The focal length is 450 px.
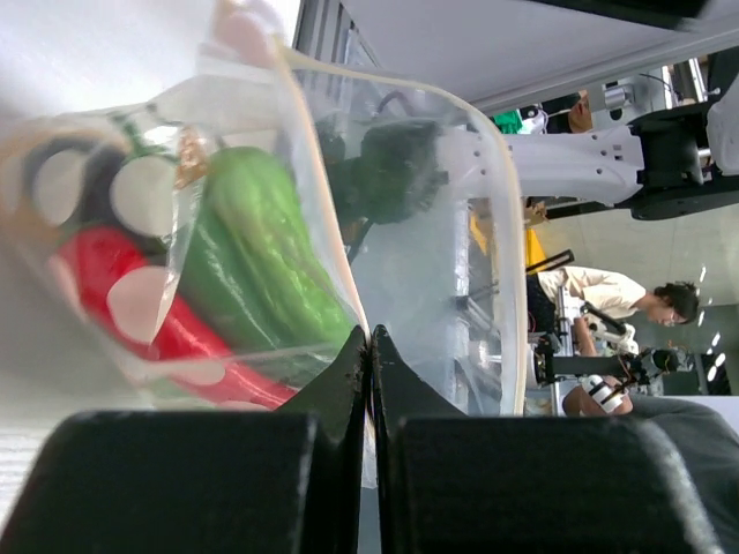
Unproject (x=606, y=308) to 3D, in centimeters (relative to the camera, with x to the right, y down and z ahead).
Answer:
(130.7, 15.8, 251.2)

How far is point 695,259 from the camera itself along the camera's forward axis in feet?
13.473

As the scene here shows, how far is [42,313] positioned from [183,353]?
12.9cm

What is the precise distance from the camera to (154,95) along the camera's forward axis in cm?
33.7

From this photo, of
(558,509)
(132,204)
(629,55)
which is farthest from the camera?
(629,55)

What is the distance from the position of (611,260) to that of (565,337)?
245.5 centimetres

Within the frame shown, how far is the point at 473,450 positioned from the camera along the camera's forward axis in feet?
0.110

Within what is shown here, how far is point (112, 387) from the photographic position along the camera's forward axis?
28.1 centimetres

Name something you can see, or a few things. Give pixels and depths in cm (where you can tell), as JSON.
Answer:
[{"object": "green vegetable", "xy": [271, 248]}, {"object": "red chili", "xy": [192, 331], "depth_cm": 18.3}]

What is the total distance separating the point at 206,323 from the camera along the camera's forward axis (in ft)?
0.598

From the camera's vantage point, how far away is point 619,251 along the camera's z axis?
4.214 m

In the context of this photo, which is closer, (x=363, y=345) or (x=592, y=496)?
(x=592, y=496)

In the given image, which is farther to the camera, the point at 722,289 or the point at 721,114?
the point at 722,289

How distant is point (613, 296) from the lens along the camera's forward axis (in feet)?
8.106

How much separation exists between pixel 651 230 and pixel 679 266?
1.720 ft

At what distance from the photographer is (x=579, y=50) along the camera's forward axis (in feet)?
2.182

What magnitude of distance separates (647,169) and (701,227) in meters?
4.368

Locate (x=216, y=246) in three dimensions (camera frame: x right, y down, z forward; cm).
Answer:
(-6.2, -1.3, 17.7)
